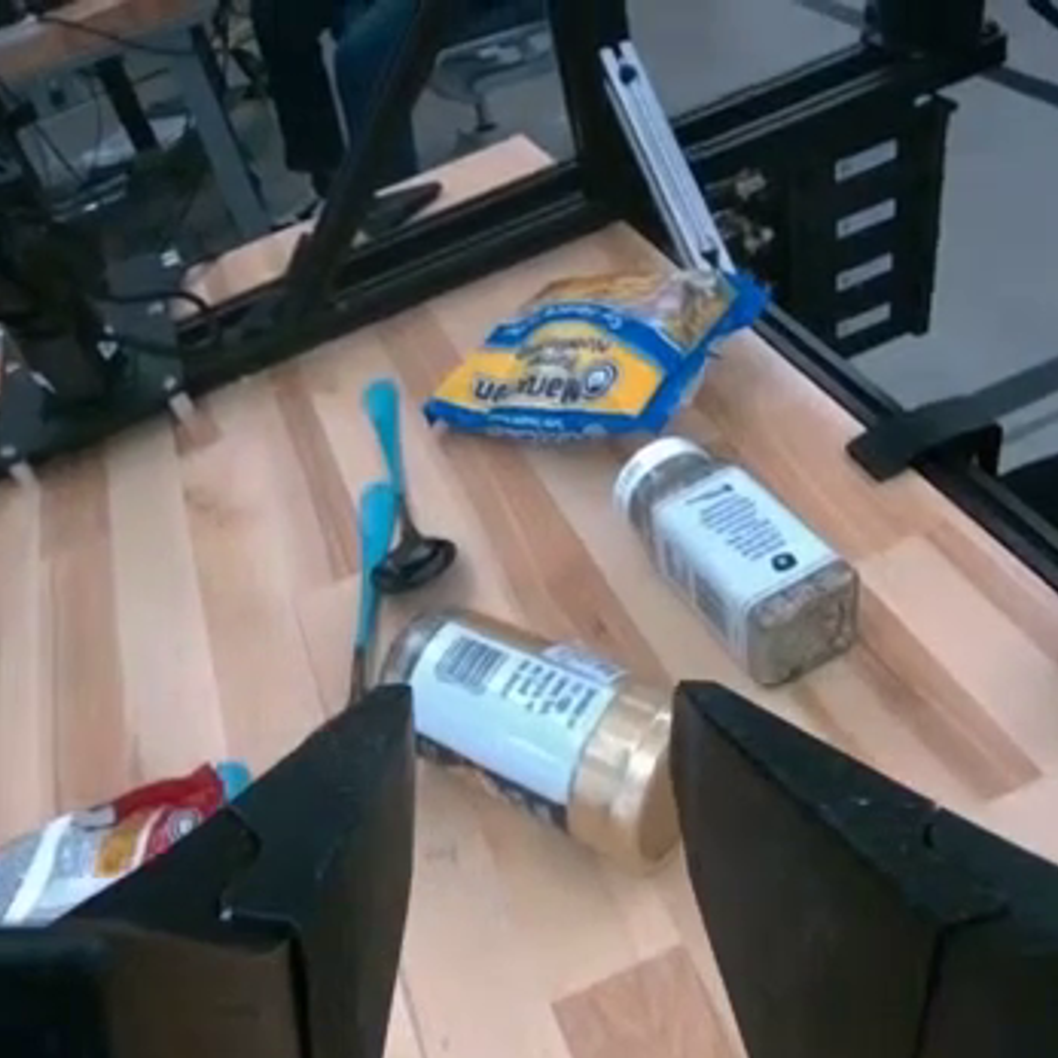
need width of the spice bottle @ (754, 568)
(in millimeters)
I'd put it at 51 mm.
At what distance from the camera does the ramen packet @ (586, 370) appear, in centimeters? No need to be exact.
47 cm.
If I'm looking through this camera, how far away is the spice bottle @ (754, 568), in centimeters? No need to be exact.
Depth: 36 cm.
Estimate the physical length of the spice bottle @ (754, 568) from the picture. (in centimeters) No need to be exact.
It's 11 cm long.
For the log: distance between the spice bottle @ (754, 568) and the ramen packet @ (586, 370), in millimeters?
My estimate is 151 mm.
